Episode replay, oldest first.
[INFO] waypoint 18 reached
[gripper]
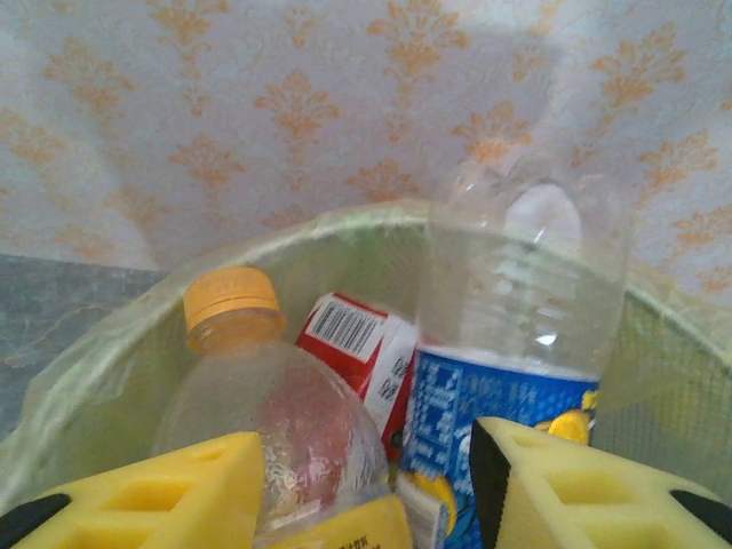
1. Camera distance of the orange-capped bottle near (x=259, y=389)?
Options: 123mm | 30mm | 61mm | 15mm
123mm
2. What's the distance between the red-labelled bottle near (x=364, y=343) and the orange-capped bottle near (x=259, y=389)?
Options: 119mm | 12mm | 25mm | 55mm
55mm
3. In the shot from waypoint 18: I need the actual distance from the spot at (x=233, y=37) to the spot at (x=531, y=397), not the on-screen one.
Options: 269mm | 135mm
269mm
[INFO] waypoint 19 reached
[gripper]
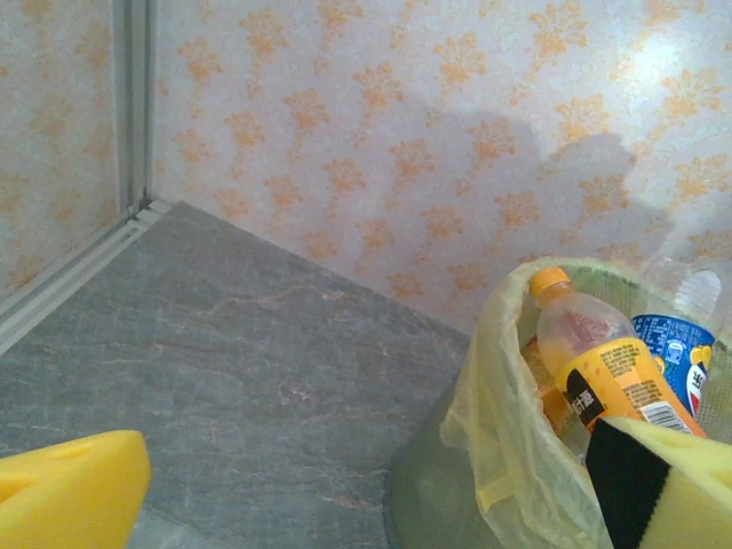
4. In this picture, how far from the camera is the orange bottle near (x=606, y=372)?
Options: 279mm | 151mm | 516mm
279mm
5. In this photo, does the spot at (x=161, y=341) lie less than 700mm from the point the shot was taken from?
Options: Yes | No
Yes
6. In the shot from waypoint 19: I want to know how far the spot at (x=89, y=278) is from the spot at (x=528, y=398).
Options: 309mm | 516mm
516mm
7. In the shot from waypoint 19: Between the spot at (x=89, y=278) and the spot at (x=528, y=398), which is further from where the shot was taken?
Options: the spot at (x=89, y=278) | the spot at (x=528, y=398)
the spot at (x=89, y=278)
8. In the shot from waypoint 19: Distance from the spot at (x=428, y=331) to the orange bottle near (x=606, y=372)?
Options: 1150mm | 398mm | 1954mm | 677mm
398mm
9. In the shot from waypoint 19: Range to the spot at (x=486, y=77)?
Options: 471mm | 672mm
471mm
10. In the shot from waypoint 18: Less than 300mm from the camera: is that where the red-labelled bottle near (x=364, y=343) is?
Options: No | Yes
Yes
